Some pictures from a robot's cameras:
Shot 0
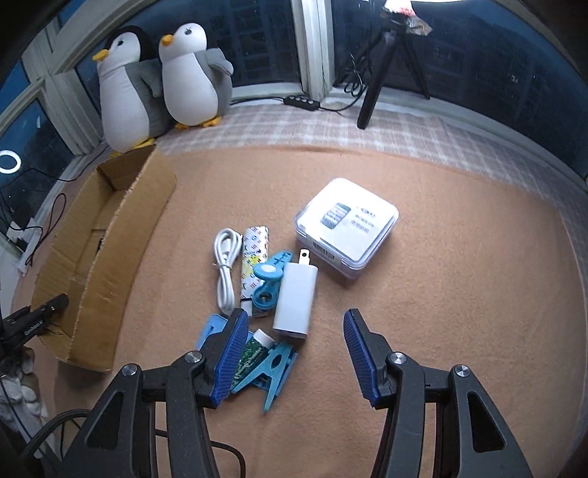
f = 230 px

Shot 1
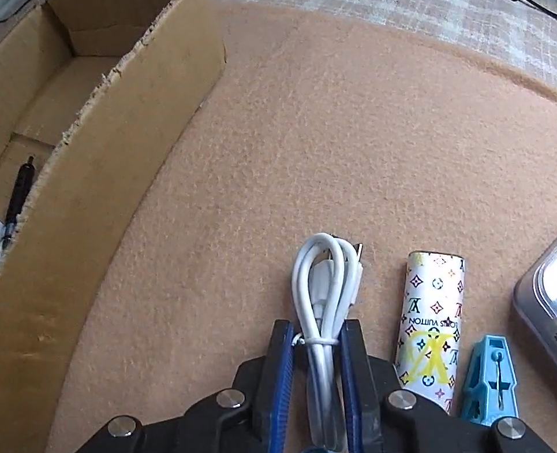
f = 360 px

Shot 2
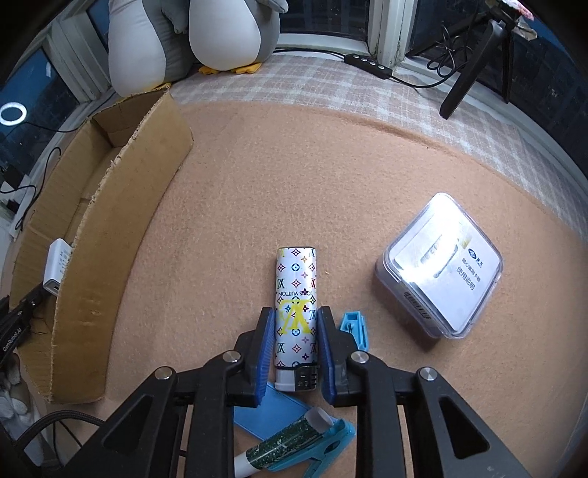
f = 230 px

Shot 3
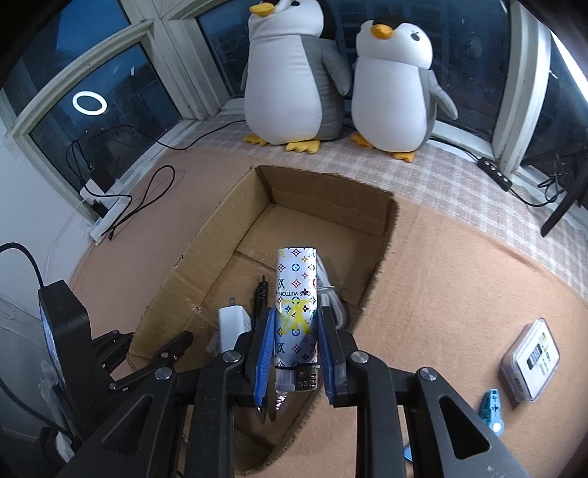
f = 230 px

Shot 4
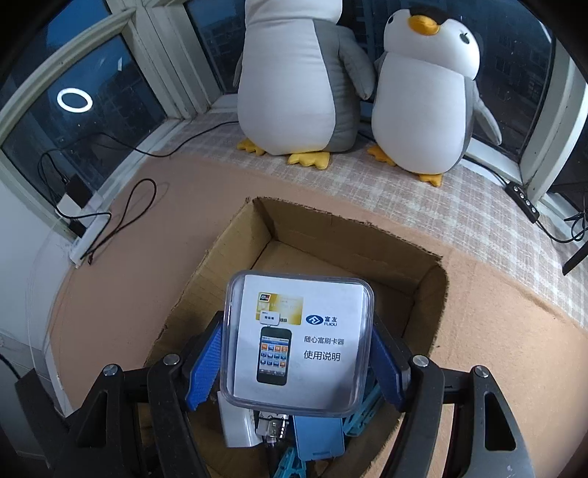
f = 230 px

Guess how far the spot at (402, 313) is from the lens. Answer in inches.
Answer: 6.8
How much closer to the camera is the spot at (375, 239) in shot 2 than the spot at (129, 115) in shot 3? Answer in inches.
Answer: 9.8
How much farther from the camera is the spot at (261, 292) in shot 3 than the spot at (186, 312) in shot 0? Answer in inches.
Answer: 1.5
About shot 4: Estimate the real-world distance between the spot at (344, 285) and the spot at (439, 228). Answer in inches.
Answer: 7.2
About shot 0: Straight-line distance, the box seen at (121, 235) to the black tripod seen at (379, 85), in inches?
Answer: 14.2
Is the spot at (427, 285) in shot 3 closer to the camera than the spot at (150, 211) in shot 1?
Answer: No
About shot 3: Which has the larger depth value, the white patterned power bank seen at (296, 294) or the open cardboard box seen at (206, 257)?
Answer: open cardboard box
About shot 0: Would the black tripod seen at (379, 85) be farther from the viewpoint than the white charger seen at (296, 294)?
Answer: Yes
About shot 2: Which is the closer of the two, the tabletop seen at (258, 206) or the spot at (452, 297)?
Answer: spot at (452, 297)
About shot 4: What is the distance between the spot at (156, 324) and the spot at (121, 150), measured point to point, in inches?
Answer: 17.9
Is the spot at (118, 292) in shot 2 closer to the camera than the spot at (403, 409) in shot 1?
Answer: No
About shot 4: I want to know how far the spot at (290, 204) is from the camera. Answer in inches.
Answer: 6.9
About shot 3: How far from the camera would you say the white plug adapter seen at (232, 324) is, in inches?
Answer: 7.1
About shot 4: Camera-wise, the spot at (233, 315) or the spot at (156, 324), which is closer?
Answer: spot at (233, 315)
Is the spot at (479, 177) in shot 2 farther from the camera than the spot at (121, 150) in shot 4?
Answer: No
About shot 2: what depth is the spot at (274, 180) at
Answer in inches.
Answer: 6.3
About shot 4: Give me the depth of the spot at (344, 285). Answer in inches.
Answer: 3.9
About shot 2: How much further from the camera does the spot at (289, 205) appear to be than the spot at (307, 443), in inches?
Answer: 2.5
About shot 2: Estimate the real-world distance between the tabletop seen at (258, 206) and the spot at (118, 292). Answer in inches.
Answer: 4.9
